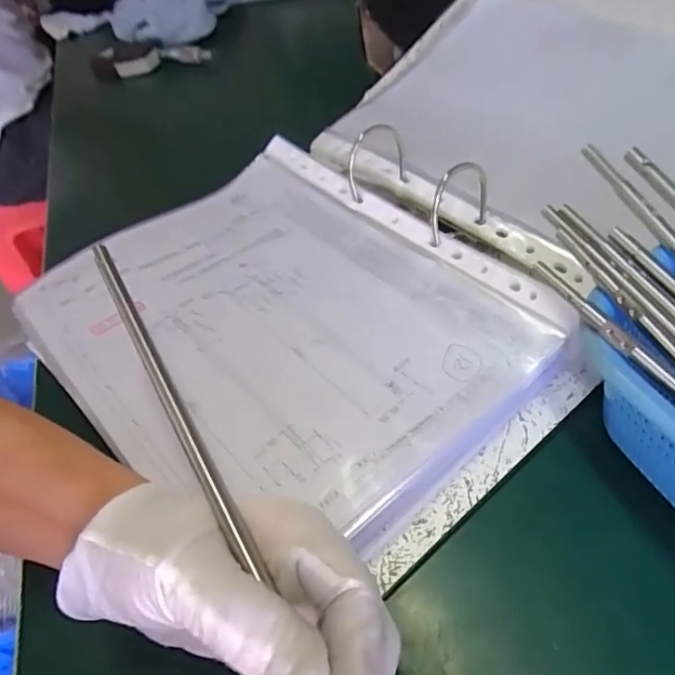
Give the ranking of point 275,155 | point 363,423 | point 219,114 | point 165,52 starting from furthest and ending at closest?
point 219,114, point 165,52, point 275,155, point 363,423

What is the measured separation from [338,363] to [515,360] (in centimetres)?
10.0

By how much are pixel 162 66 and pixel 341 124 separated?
1.153ft

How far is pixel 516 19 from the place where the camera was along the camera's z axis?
0.482 meters

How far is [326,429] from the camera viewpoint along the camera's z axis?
284 millimetres

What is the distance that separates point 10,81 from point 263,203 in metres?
0.766

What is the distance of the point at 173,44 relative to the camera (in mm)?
696

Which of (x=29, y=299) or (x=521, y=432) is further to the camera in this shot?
(x=29, y=299)

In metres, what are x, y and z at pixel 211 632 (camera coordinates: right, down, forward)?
(-0.035, 0.086, 0.155)

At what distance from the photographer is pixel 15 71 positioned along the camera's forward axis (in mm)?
998

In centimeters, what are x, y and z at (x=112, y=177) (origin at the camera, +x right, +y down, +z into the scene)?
(-34.7, -24.3, 97.4)

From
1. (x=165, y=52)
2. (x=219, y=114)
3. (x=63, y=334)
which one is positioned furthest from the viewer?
(x=219, y=114)

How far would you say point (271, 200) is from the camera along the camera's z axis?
17.53 inches

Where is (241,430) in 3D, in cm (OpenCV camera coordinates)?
(-4.8, 5.1, 29.2)

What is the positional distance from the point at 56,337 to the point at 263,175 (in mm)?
197

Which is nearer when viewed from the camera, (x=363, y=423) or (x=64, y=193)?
(x=363, y=423)

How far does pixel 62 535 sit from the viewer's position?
240mm

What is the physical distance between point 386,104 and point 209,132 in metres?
0.393

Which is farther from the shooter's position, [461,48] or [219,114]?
[219,114]

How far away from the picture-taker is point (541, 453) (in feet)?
0.893

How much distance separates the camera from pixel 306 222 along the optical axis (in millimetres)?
419

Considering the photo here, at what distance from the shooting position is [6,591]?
83.1 cm

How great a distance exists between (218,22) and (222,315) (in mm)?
570
